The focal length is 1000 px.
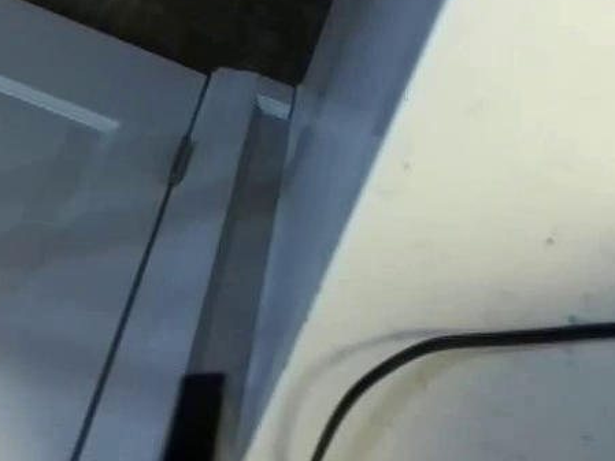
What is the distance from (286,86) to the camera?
1400 millimetres

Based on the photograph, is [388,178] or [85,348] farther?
[85,348]

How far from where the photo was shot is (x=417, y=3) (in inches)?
17.53

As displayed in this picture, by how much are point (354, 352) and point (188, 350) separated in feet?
1.373

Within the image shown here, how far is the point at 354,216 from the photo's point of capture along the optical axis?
445 millimetres

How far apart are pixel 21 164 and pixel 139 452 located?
40.3 centimetres

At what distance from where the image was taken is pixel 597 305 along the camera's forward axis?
0.459 meters

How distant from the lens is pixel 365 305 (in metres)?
0.467

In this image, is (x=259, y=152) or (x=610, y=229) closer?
(x=610, y=229)

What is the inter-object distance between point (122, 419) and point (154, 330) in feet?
0.396

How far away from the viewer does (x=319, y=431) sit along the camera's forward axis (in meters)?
0.511

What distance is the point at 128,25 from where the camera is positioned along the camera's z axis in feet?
4.552

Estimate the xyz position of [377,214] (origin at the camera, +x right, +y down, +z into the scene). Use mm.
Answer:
(31, -7, 442)

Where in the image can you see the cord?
(604,333)

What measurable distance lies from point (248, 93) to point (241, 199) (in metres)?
0.268

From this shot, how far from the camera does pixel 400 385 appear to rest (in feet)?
1.614

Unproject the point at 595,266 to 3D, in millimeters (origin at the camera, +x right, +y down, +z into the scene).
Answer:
(129, 16, 449)

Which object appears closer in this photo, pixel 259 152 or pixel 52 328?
pixel 52 328
